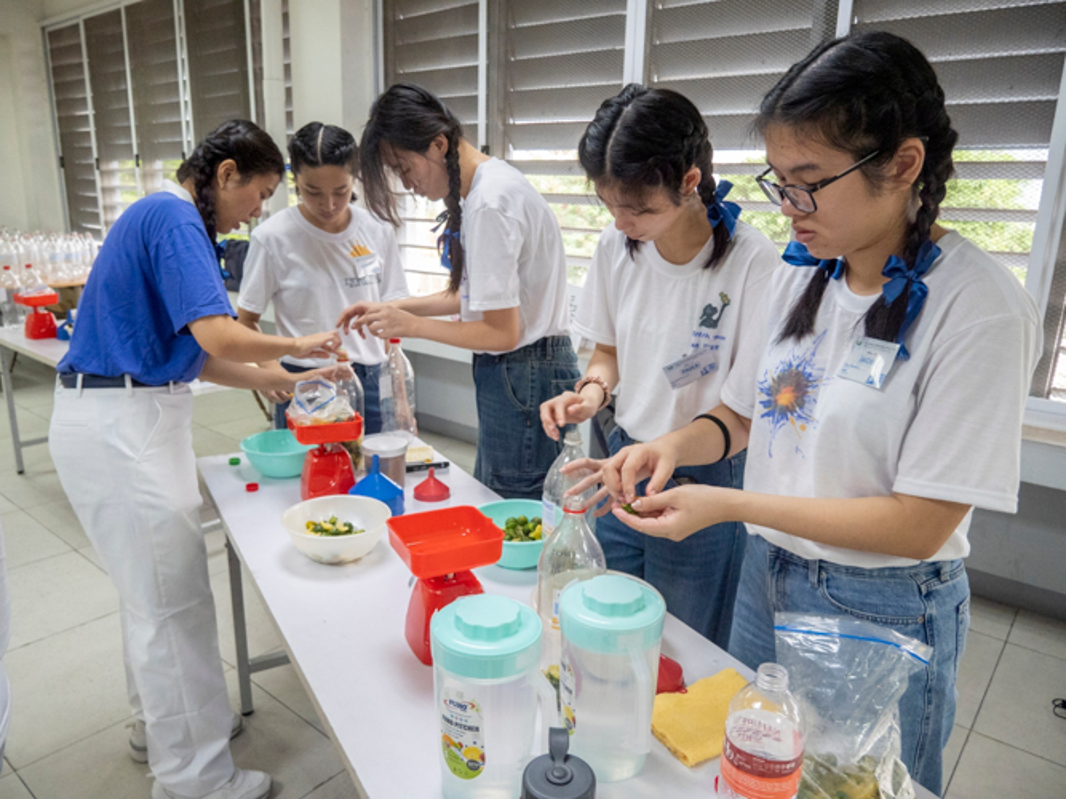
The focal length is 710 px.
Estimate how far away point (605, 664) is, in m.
0.847
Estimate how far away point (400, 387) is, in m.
2.367
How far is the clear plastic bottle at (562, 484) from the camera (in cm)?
128.4
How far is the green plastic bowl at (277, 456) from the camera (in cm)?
187.9
